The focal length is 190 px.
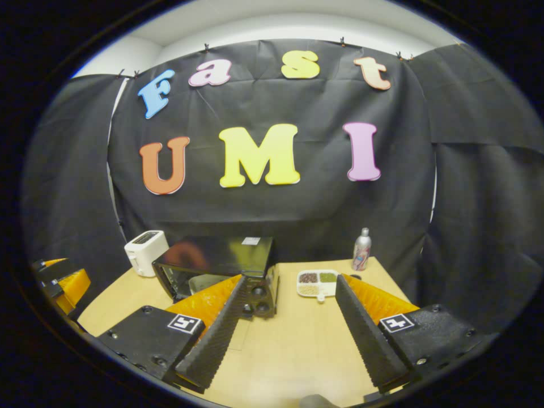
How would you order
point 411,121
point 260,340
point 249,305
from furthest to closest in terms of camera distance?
1. point 411,121
2. point 249,305
3. point 260,340

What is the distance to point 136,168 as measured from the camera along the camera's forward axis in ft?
2.567

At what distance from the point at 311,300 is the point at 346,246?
1.339ft

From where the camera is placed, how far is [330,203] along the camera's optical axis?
2.541 feet

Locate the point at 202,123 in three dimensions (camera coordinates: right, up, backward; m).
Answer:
(-0.333, 0.424, -0.727)

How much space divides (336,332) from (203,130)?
3.270 feet

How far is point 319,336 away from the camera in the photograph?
1.111 feet

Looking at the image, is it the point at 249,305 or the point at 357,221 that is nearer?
the point at 249,305

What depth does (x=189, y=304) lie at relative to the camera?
0.094 m

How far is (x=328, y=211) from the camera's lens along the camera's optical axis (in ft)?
2.565

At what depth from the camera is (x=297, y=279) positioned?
60.1 cm

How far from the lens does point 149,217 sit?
848 millimetres

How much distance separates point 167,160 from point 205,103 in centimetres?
36.2

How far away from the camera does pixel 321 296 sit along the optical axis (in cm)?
48.7

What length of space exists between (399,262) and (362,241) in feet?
1.597

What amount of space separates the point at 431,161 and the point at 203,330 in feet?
3.657

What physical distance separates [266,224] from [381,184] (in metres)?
0.585

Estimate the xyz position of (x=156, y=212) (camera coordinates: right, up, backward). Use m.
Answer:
(-0.629, -0.046, -0.837)

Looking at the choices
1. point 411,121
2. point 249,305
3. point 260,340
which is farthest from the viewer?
point 411,121

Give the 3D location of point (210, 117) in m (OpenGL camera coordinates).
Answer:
(-0.299, 0.463, -0.727)

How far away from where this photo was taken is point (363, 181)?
28.96 inches

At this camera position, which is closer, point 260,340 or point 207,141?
point 260,340

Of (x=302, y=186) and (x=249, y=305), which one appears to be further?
(x=302, y=186)
